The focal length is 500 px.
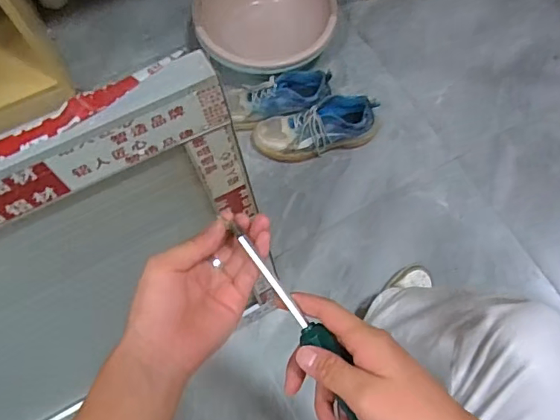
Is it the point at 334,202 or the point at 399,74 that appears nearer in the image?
the point at 334,202

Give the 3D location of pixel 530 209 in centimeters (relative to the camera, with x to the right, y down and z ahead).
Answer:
(54.7, -0.1, 105.9)

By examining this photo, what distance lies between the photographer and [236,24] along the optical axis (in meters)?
1.180

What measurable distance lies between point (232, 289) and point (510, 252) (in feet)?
2.702

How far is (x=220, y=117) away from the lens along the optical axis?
18.16 inches

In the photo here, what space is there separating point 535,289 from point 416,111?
47.4cm

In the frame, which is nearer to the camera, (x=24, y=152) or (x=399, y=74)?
(x=24, y=152)

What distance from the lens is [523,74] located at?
1199 mm

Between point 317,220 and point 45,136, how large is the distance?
2.407 ft

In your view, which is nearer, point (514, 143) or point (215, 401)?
point (215, 401)

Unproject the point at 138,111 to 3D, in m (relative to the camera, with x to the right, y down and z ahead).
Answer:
(-0.115, -0.080, 0.415)

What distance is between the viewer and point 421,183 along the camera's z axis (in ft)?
3.560

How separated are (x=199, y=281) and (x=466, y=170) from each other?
2.776 ft

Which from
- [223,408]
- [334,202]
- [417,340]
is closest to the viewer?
[417,340]

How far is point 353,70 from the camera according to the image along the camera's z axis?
47.39 inches

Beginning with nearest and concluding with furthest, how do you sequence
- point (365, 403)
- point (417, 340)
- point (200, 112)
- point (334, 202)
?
point (365, 403)
point (200, 112)
point (417, 340)
point (334, 202)

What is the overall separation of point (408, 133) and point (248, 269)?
0.836 metres

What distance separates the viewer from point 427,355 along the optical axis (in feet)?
2.098

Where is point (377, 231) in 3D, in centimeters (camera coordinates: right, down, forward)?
(20.7, 4.5, 105.3)

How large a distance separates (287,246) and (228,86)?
38.2cm

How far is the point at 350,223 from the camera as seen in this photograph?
1.064 metres

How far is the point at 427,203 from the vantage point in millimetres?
1067

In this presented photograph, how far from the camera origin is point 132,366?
1.150ft
